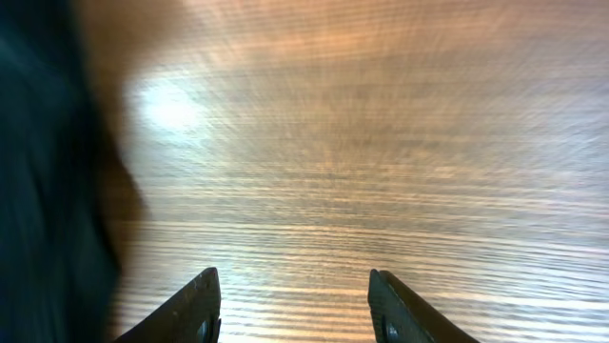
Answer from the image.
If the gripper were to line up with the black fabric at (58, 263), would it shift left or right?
Left, no doubt.
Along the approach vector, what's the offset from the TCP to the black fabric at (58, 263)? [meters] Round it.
0.06 meters forward.
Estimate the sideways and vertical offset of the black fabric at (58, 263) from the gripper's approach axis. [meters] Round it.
Go 0.14 meters left and 0.05 meters down.
